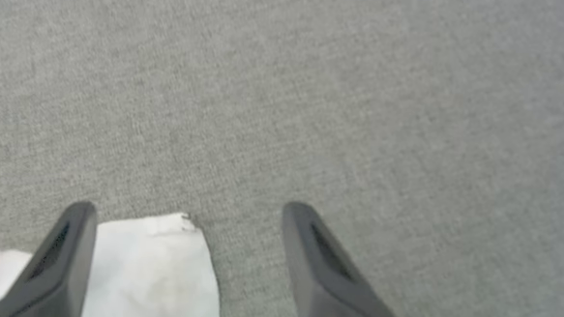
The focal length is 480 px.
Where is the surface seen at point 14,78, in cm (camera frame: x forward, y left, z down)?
(19.1, 11.7, -3.6)

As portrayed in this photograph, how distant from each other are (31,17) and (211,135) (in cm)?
11.5

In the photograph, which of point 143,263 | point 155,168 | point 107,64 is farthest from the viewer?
point 107,64

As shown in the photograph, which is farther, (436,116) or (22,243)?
(436,116)

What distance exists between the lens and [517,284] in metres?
0.157

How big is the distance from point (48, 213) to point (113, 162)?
0.031m

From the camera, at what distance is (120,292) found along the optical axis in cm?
14.4

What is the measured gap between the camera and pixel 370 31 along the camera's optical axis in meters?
0.208

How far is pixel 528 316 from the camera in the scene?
15.3 cm

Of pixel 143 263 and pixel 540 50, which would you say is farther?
pixel 540 50

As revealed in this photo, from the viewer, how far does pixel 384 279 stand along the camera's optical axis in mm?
156

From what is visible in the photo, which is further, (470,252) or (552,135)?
(552,135)

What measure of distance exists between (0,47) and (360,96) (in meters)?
0.161

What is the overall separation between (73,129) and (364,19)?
129 millimetres

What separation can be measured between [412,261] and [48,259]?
0.379 ft

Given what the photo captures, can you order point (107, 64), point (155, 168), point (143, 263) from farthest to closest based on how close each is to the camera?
1. point (107, 64)
2. point (155, 168)
3. point (143, 263)

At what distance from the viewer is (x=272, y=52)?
0.201m

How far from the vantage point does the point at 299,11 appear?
21.4 cm

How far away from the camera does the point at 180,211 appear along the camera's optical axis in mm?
164

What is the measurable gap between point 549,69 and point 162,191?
151 mm

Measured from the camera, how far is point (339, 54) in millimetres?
202

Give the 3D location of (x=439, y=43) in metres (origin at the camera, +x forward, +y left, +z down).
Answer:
(0.205, -0.061, -0.045)

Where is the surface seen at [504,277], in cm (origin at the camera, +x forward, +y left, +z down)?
(15.8, -6.7, 3.7)
